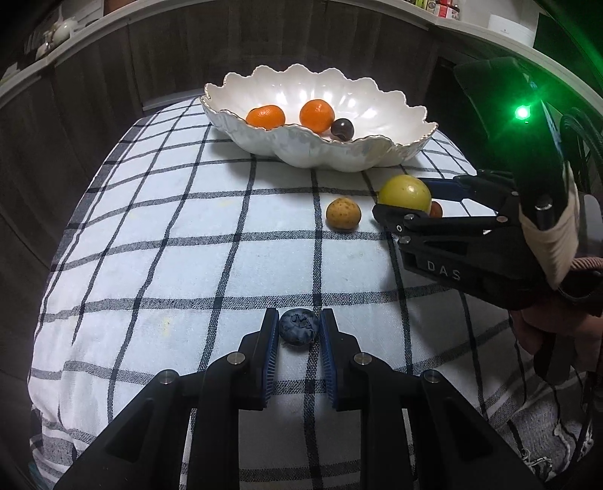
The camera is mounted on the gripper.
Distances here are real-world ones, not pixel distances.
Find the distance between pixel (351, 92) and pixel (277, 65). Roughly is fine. 41 centimetres
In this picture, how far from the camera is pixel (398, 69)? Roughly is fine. 55 centimetres
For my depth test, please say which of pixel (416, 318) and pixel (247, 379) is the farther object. Pixel (416, 318)
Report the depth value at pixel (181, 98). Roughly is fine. 55 centimetres
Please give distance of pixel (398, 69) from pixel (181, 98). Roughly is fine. 73 centimetres
